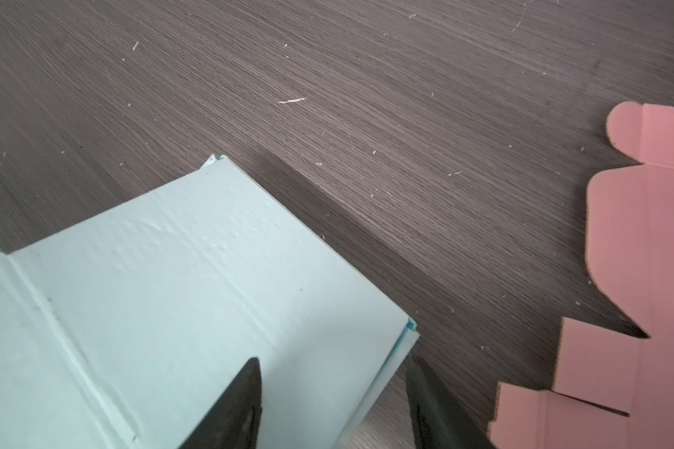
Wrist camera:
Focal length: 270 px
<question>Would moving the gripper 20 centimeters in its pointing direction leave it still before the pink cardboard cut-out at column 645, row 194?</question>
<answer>No</answer>
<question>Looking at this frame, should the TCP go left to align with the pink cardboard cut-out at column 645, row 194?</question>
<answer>No</answer>
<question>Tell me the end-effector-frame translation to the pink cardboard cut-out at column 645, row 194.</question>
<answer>Right 18.8 centimeters, then up 2.7 centimeters, then forward 8.5 centimeters</answer>
